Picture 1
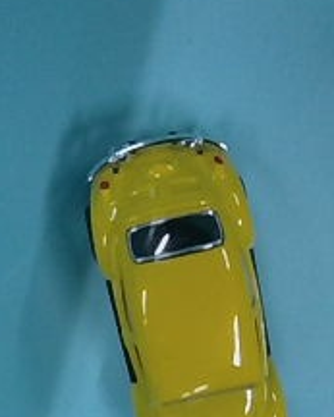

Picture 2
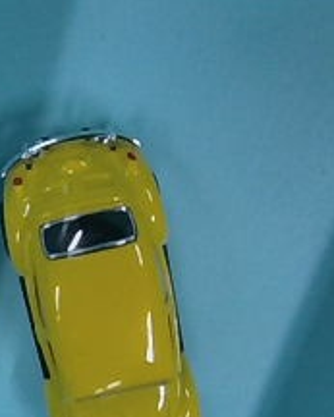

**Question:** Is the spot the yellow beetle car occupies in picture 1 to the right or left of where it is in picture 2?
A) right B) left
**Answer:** A)

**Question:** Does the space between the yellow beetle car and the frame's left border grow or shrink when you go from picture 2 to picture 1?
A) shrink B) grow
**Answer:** B)

